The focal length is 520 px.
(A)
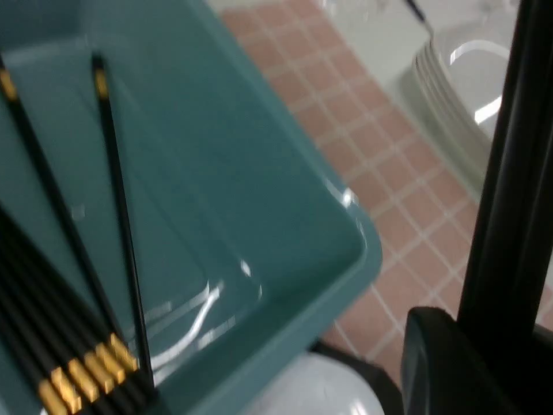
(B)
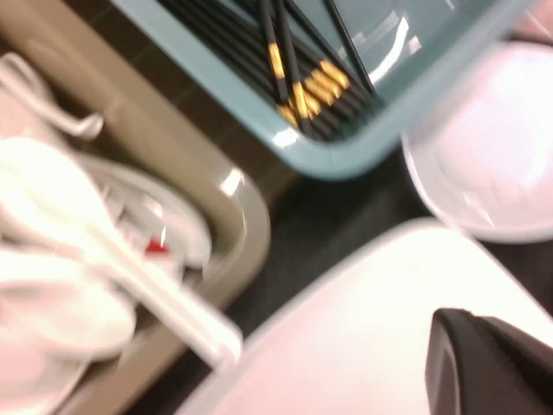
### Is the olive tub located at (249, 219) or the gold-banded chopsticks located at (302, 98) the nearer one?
The olive tub

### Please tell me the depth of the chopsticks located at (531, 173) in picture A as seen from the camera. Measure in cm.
9.5 cm

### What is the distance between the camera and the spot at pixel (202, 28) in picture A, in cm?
34.2 cm

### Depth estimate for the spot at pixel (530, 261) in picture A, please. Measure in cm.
9.8 cm

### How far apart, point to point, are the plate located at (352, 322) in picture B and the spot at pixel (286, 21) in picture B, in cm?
19.9 cm

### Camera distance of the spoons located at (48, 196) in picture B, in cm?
26.0 cm

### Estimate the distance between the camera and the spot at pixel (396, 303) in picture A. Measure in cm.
41.7 cm

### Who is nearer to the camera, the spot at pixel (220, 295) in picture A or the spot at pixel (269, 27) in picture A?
The spot at pixel (220, 295) in picture A

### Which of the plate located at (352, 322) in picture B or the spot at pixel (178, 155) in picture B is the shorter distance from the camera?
The spot at pixel (178, 155) in picture B

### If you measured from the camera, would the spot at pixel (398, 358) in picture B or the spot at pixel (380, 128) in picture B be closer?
The spot at pixel (380, 128) in picture B

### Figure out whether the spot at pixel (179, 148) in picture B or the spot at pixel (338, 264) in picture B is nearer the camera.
The spot at pixel (179, 148) in picture B

